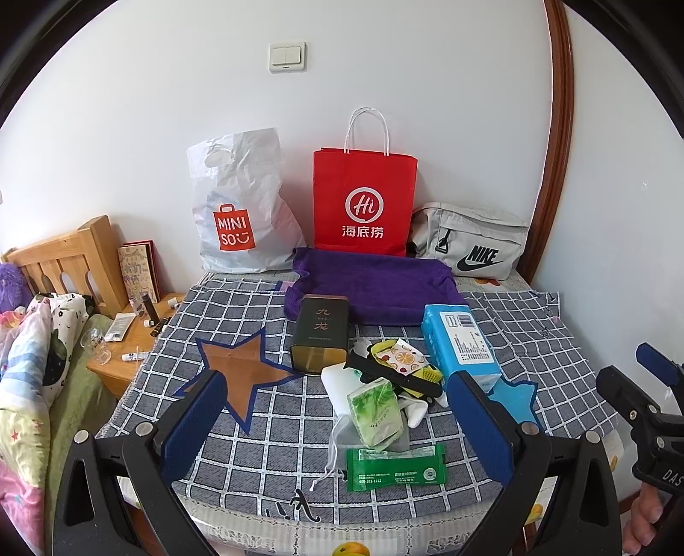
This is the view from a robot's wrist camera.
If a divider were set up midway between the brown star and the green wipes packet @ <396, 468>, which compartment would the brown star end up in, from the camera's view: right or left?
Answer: left
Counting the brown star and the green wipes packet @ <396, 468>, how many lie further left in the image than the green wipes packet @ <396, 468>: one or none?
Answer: one
